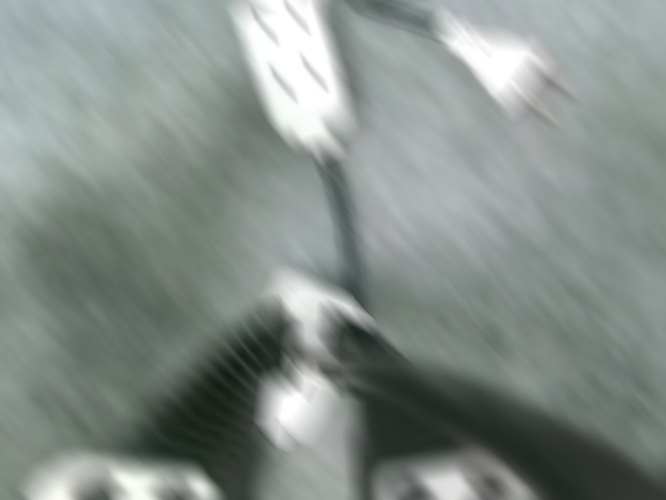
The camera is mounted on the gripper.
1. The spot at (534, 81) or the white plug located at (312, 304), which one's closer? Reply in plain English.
The closer one is the white plug located at (312, 304).
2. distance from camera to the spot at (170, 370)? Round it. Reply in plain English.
It's 0.19 m away.
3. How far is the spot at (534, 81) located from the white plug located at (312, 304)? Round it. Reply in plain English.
They're about 0.13 m apart.
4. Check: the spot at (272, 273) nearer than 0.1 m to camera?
No.
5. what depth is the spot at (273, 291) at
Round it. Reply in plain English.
It's 0.19 m away.
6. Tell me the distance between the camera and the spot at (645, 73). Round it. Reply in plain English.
About 0.19 m.
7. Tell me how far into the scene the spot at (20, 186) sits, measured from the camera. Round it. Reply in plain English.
I'd say 0.19 m.
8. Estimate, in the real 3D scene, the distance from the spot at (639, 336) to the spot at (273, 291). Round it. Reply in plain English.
I get 0.14 m.
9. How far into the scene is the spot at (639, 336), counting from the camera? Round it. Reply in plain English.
The depth is 0.18 m.
